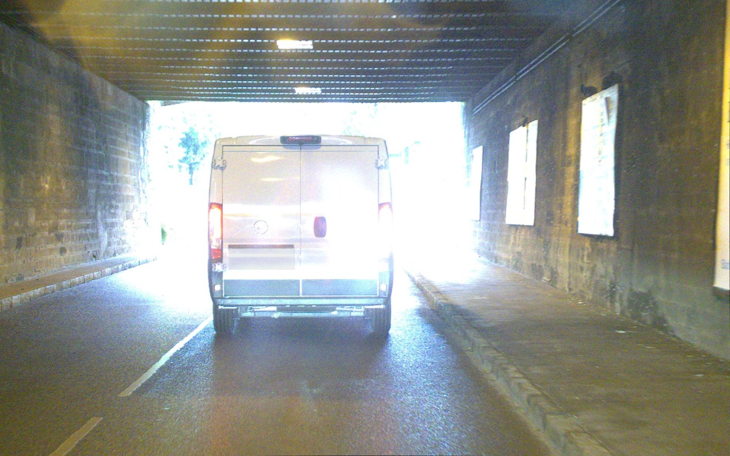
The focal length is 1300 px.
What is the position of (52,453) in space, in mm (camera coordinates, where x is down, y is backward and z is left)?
(1387, -7907, 1884)

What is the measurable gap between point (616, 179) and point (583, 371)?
6.12m

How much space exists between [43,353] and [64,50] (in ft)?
42.4

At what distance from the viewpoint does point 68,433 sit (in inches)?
336

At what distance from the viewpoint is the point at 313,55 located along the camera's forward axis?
87.8ft

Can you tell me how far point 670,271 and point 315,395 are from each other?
494cm

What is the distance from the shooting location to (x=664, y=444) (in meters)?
7.21

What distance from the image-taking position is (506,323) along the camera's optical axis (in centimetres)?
1420

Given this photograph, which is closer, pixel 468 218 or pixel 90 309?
pixel 90 309

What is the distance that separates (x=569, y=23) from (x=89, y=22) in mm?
8158

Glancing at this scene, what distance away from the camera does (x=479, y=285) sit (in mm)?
20335

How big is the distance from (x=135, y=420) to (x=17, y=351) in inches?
172

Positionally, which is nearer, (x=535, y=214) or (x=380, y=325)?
(x=380, y=325)

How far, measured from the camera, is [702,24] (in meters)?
12.4

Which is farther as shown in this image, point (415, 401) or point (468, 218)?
point (468, 218)

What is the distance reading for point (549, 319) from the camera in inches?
576

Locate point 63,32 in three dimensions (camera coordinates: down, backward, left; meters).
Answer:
(-3.45, -23.77, 5.46)

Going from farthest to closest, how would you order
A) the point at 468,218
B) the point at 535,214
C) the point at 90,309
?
the point at 468,218 > the point at 535,214 > the point at 90,309

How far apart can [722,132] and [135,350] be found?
5.98 m

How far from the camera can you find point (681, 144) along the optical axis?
13076mm

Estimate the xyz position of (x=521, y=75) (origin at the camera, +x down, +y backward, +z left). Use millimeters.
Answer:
(-2980, -26341, -3207)

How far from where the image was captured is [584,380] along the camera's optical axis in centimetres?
985

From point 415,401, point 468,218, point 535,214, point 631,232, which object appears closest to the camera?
point 415,401
